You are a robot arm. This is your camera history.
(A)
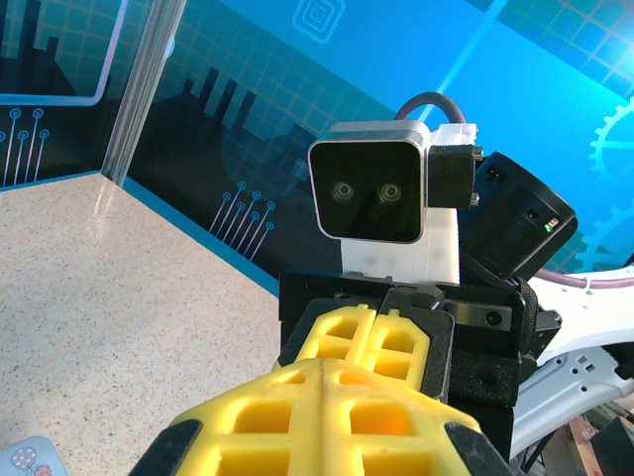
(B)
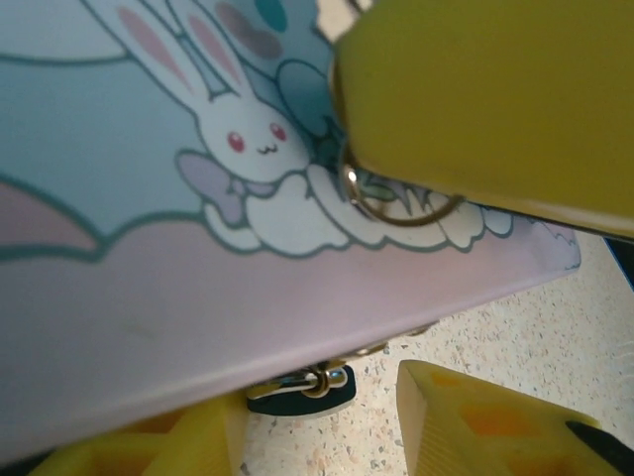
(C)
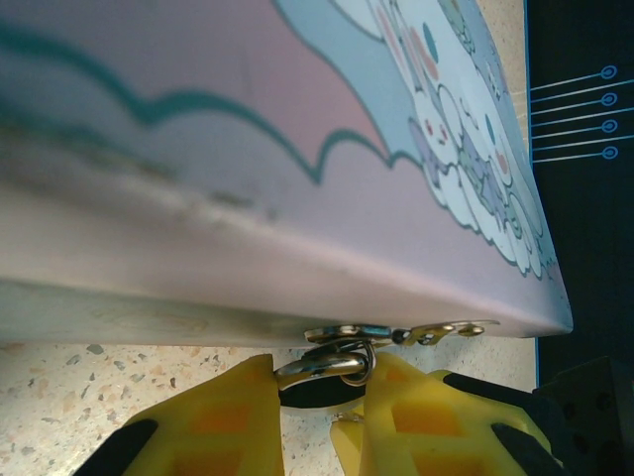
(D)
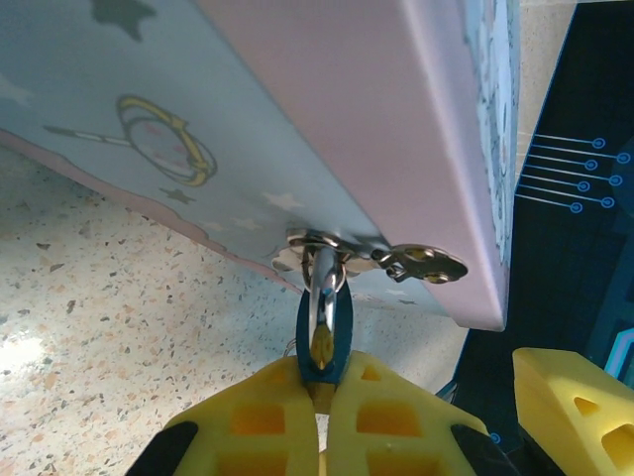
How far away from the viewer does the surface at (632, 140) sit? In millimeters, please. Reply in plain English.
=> Depth: 613mm.
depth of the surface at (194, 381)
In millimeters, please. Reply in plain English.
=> Roughly 171mm from the viewpoint.
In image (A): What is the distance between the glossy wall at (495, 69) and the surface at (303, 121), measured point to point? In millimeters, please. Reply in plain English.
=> Roughly 334mm in a straight line.
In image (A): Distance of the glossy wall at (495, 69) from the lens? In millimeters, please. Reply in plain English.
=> It's roughly 613mm from the lens.
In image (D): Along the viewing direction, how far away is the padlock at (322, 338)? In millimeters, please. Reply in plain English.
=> Estimated at 74mm.
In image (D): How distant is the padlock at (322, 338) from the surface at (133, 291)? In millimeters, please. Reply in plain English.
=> I'd say 89mm.
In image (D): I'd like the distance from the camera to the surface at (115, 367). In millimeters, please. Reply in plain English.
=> The camera is 137mm from the surface at (115, 367).
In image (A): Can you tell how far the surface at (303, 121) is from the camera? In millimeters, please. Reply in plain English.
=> About 721mm from the camera.
